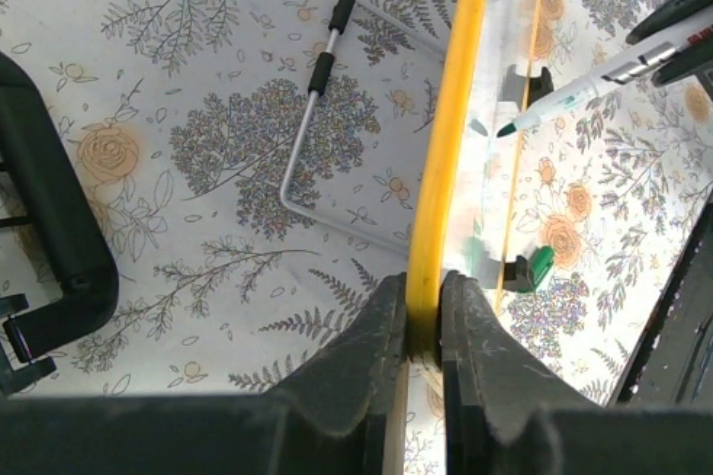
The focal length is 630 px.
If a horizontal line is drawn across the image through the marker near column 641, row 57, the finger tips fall below it.
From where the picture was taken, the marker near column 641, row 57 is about 0.203 meters away.
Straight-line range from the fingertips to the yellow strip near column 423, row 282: 0.028 meters.
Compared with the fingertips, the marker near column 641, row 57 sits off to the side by 0.067 meters to the right.
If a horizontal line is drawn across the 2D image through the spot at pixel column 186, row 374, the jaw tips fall above it.
